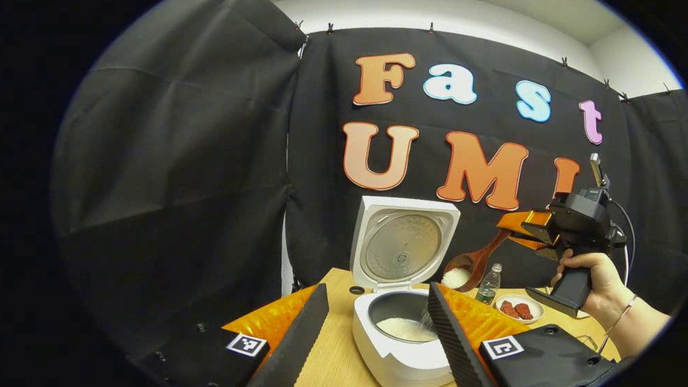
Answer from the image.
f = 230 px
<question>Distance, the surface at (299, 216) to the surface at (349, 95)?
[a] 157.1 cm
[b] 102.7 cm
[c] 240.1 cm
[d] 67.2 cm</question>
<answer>d</answer>
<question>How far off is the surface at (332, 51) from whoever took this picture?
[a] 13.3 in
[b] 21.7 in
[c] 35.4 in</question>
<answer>c</answer>
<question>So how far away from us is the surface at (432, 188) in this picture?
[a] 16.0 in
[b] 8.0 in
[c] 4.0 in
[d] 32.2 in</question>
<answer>d</answer>
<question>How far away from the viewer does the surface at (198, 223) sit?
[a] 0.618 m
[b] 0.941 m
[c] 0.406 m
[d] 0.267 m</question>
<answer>a</answer>
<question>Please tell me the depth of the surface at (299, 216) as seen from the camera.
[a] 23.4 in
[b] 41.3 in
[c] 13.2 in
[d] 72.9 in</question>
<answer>b</answer>
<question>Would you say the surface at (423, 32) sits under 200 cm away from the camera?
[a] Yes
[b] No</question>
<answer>a</answer>
